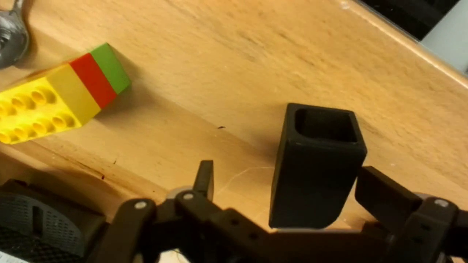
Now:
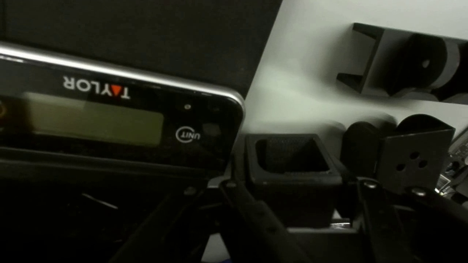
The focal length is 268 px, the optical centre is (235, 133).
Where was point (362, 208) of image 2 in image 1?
on the gripper
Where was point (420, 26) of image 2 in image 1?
out of view
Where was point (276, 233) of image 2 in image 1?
on the gripper
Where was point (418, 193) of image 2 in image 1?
on the gripper
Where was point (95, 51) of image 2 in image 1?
out of view
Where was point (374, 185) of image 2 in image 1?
on the gripper
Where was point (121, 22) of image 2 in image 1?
out of view
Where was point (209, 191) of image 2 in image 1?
on the gripper
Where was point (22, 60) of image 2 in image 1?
out of view
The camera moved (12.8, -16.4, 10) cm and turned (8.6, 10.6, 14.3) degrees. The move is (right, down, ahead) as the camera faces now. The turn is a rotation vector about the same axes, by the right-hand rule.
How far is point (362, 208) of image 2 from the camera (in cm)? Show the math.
Match in image 1: it moves with the camera, so can't triangulate
Depth ~ 10.0 cm
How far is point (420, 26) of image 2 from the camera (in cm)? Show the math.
Match in image 1: out of view, so can't triangulate
Depth ~ 16.5 cm
